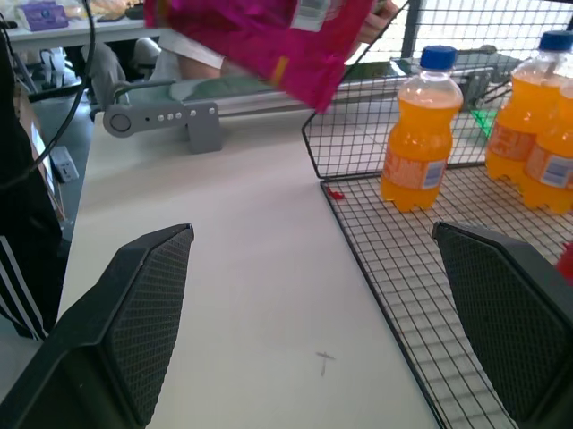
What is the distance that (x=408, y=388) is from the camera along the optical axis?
223mm

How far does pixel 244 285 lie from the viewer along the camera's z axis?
291mm

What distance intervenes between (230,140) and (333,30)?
221mm

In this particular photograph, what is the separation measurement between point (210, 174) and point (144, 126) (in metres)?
0.107

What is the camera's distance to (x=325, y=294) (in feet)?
0.930

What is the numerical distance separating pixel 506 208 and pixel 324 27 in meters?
0.268

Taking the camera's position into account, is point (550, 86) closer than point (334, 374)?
No

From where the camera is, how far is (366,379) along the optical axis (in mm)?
228

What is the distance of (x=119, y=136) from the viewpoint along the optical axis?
1.463 ft

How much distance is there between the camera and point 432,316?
26.6 centimetres

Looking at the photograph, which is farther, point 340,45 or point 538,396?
point 340,45

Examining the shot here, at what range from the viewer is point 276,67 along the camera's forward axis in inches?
15.04

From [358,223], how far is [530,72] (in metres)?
0.235

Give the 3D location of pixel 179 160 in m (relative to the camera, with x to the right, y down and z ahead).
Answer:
(-0.141, -0.074, 0.472)

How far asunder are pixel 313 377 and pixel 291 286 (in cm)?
7.8

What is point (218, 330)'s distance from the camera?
257 millimetres

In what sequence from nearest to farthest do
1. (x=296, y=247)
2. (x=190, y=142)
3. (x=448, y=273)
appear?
(x=448, y=273) → (x=296, y=247) → (x=190, y=142)

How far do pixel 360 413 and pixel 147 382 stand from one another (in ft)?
0.601

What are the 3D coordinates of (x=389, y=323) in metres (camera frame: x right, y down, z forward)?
(0.077, 0.080, 0.259)

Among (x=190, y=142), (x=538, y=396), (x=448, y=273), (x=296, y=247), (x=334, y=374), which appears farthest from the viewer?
(x=190, y=142)

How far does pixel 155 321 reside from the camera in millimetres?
73

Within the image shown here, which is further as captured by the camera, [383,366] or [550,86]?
[550,86]

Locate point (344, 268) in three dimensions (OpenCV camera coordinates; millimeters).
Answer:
(52, 46, 306)
